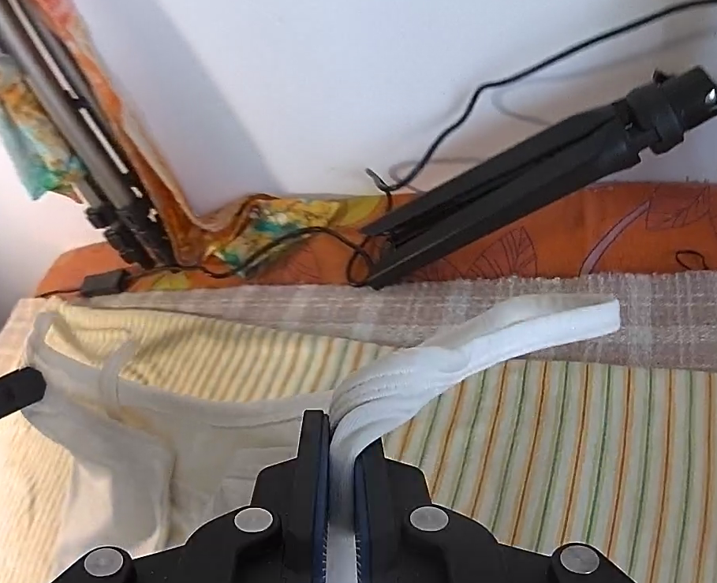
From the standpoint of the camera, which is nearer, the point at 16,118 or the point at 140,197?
the point at 16,118

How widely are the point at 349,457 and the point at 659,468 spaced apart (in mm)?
135

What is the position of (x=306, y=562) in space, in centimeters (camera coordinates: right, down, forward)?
(-0.8, 4.4, 7.0)

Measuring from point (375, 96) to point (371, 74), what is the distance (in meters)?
0.015

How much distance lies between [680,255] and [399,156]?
0.599 feet

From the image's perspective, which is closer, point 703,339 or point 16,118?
point 703,339

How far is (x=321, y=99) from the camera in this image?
287 mm

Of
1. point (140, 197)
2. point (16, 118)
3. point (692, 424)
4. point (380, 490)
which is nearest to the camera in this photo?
point (380, 490)

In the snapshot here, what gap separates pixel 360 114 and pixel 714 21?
21.8 cm

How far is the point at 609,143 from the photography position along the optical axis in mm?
189

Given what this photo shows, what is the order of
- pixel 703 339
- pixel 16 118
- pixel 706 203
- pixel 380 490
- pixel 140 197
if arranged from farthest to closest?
pixel 140 197, pixel 16 118, pixel 706 203, pixel 703 339, pixel 380 490

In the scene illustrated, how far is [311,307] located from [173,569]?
0.728 ft

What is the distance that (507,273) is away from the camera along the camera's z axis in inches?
9.78

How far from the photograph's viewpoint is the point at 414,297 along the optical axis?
0.261m

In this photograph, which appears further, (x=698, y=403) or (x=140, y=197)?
(x=140, y=197)

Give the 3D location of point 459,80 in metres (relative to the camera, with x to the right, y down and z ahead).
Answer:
(0.057, -0.118, 0.249)

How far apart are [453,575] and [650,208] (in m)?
0.251

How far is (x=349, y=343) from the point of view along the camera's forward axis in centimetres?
25.3

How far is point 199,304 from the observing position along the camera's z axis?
1.088 feet

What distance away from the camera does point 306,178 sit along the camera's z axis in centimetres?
34.5

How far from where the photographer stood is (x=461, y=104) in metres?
0.261

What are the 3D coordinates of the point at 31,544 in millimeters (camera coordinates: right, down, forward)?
(-222, 174, 240)

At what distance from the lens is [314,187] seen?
349mm
